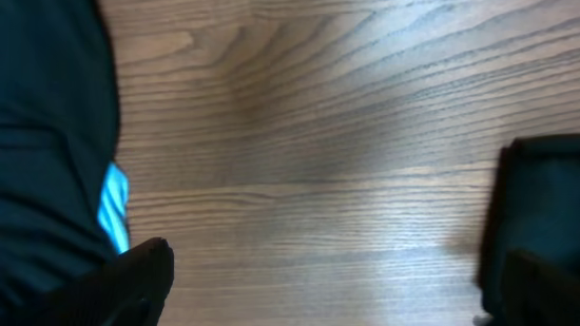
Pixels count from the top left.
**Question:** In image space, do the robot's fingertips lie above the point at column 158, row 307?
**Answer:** Yes.

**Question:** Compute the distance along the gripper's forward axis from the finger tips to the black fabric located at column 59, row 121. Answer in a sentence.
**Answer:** The axial distance from the jaws to the black fabric located at column 59, row 121 is 15.4 centimeters.

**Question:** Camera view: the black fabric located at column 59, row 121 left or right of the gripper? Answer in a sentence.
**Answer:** To grasp the black fabric located at column 59, row 121, the jaws have to slide left.

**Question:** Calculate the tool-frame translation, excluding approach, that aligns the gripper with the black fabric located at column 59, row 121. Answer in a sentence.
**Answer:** The gripper should go 20.1 centimeters to the left and 2.6 centimeters down.

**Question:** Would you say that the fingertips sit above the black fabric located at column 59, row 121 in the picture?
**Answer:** No.

